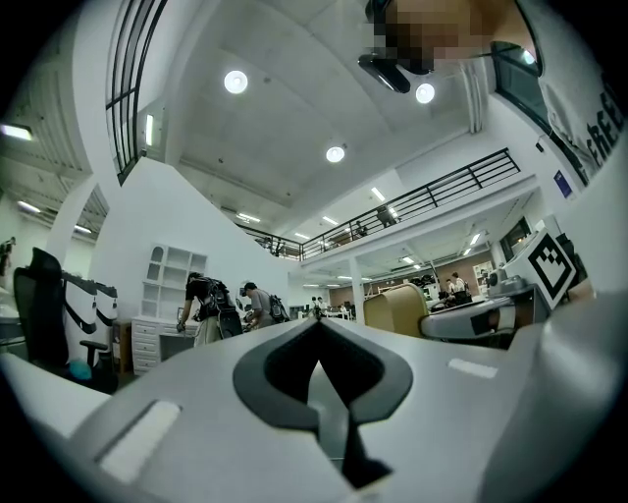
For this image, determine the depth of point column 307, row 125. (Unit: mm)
3698 mm
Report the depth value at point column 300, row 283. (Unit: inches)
264.6 in
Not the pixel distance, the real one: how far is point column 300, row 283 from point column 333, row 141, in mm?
5793 mm
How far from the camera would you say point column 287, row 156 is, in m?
4.622 m
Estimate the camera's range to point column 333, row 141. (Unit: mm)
4181 mm
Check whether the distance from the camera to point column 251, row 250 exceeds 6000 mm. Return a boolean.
false
